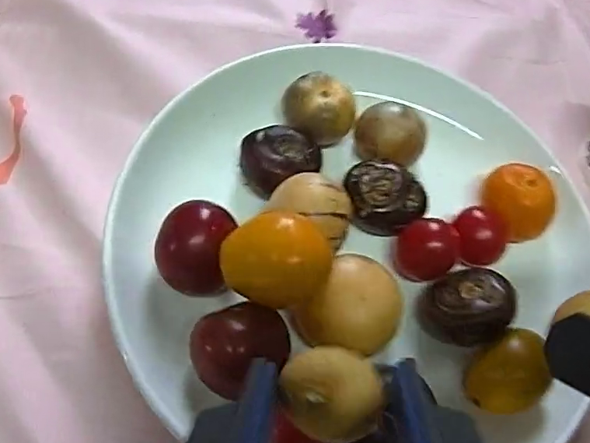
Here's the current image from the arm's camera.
The vector from the white plate near column 186, row 153 to the red tomato near column 428, row 244 has a length of 12.7 centimeters.
A grasp on the red tomato near column 428, row 244 requires a jaw opening of about 3.2 centimeters.
From the camera's viewpoint, the closer of the small tan round fruit near column 333, row 388 and the red tomato near column 428, row 244 is the small tan round fruit.
The true width of the small tan round fruit near column 333, row 388 is 2.4 centimeters.
